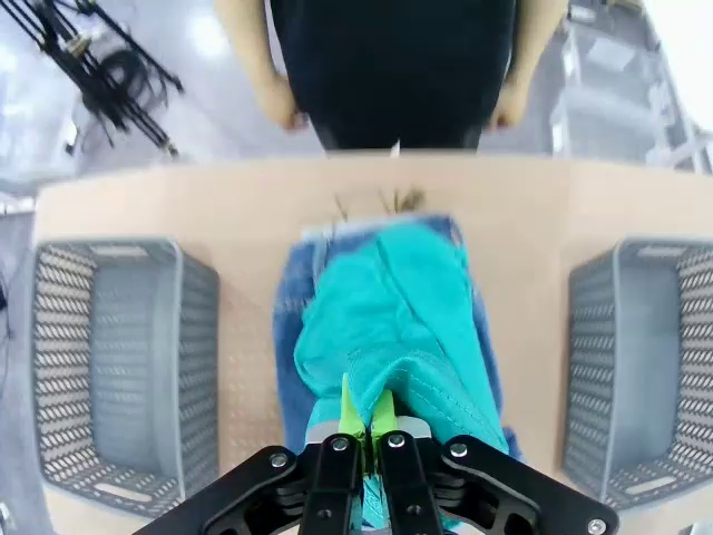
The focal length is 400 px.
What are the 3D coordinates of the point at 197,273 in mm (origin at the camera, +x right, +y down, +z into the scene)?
(-170, 5, 413)

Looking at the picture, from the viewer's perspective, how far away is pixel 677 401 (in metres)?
0.430

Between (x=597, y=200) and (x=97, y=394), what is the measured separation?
74.9cm

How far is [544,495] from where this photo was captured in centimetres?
7.5

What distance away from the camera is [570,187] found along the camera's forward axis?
0.485 meters

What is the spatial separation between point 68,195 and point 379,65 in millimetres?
503

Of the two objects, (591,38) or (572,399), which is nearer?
(572,399)

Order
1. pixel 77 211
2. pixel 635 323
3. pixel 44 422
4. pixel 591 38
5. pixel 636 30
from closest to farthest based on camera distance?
1. pixel 44 422
2. pixel 635 323
3. pixel 77 211
4. pixel 591 38
5. pixel 636 30

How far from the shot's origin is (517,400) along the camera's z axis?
453 mm

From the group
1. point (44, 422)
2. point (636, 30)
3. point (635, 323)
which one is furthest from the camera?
point (636, 30)

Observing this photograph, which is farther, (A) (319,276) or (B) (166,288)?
(B) (166,288)

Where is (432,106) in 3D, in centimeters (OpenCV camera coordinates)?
(11.0, -23.1, 53.4)

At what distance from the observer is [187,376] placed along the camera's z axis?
1.237ft

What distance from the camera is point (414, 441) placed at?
10.0 centimetres

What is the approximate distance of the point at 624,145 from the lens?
1.387 metres

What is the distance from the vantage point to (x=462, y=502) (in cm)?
9.3

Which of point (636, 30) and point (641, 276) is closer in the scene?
point (641, 276)

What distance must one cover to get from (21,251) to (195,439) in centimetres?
177.4

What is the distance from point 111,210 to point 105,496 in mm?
387

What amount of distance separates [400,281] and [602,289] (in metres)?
0.228

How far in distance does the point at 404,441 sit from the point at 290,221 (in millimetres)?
416

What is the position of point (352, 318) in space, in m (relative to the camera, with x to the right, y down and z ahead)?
(-0.002, 0.043, 0.352)

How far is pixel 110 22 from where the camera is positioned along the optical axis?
37.37 inches
